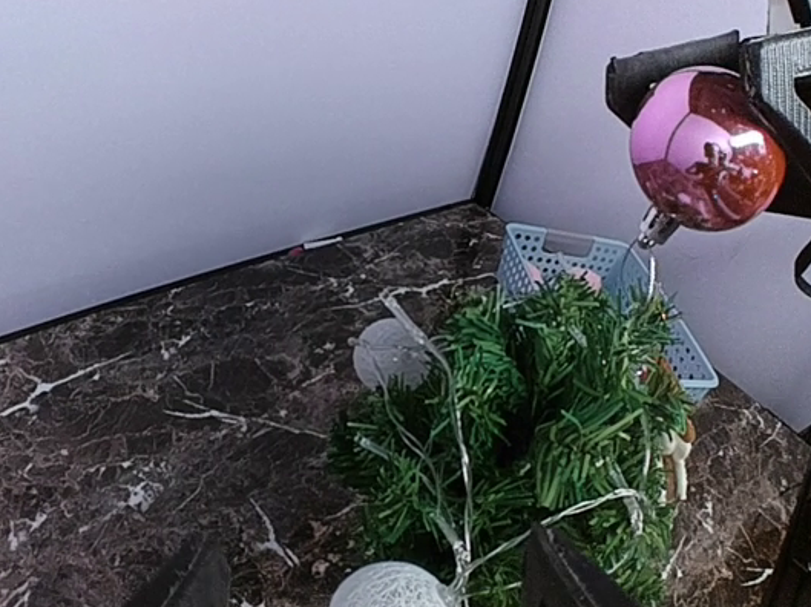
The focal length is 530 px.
If this photo were rotated 90 degrees clockwise, would the shiny pink-purple bauble be above or below the white ball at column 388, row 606?
below
First claim: the white ball is closer to the camera than the shiny pink-purple bauble. Second claim: the shiny pink-purple bauble is closer to the camera than the white ball. Which should be accepted, the second claim or the first claim?
the second claim
A caption banner slides in from one edge of the photo. From which edge, top or bottom, must it come to cover the white ball before the shiny pink-purple bauble?
bottom
Which side edge of the image is the shiny pink-purple bauble close to, left or right?
right
In a Cartesian frame with y pointing up over the image, would subtracting the y of the shiny pink-purple bauble from the y of the white ball give a positive or negative number?
negative
